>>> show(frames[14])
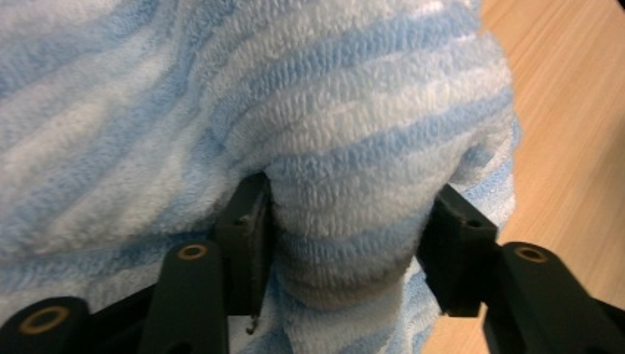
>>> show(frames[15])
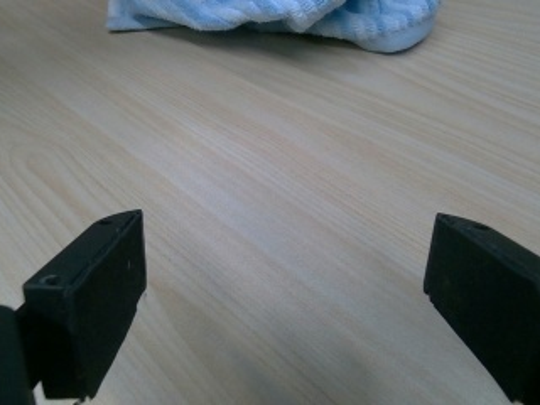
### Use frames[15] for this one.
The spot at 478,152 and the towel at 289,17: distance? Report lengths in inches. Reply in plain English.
Around 5.0 in, point to point.

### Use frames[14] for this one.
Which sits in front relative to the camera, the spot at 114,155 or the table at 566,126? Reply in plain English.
The spot at 114,155, by the look of it.

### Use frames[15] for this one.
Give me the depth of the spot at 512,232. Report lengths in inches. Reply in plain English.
Somewhere near 6.3 in.

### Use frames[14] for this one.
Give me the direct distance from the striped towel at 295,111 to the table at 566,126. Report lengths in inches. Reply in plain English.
8.4 in or so.

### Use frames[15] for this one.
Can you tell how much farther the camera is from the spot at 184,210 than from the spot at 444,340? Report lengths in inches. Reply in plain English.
It's 1.2 in deeper.

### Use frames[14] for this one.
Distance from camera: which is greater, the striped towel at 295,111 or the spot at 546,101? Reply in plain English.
The spot at 546,101 is further away.

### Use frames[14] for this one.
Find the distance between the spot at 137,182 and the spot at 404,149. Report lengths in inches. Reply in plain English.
Best guess: 2.9 in.

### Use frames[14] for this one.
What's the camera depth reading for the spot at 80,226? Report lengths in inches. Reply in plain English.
It's about 3.4 in away.

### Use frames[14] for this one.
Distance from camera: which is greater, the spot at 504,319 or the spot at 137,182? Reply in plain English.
The spot at 137,182 lies farther out.

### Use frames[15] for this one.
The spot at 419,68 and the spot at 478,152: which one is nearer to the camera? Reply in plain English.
The spot at 478,152 is closer to the camera.

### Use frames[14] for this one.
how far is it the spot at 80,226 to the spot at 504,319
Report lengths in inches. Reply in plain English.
approx 4.1 in

